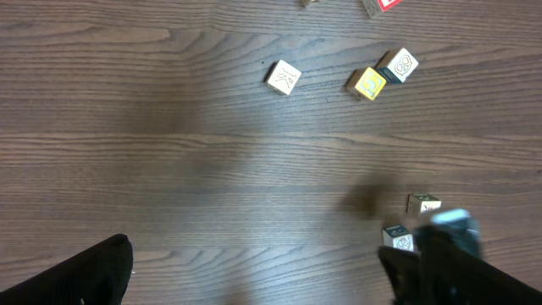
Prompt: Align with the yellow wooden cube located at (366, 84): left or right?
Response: right

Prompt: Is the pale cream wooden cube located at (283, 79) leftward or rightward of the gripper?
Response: right

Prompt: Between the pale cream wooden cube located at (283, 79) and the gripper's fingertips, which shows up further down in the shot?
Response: the gripper's fingertips

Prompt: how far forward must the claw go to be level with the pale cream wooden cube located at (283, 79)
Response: roughly 249 mm

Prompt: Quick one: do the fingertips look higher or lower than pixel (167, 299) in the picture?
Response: higher

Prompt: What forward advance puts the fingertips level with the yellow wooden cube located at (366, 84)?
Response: roughly 260 mm

